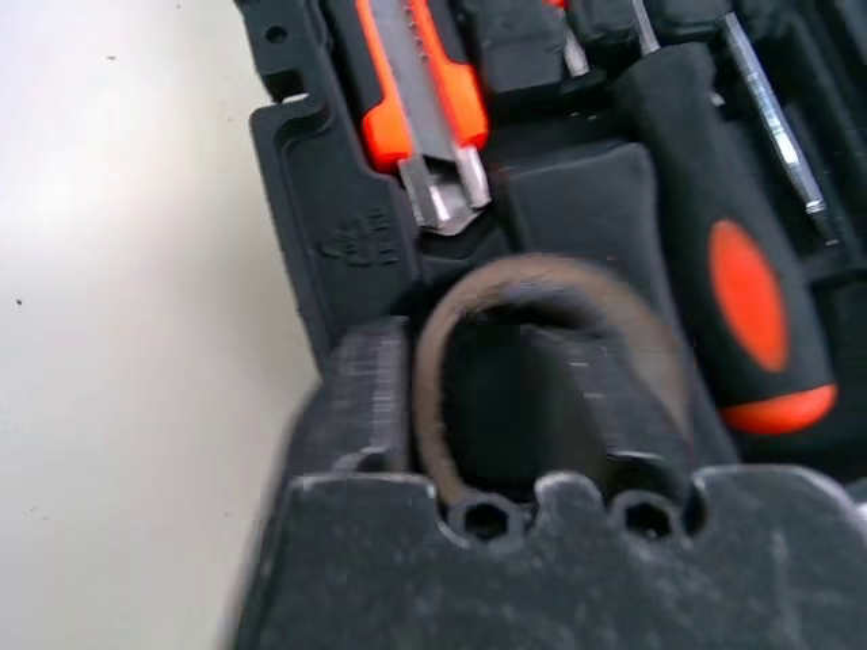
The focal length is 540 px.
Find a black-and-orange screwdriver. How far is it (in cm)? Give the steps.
Position in the image: (748, 310)
Edges: (663, 234), (764, 197)
Apparent size = √((764 − 663)² + (234 − 197)²) = 108 px
True size ≈ 2.3 cm
Distance from the camera = focal length × true size / apparent size = 540 × 2.3 / 108 = 11.5 cm
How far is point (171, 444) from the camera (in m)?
0.127
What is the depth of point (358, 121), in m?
0.124
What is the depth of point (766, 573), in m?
0.041
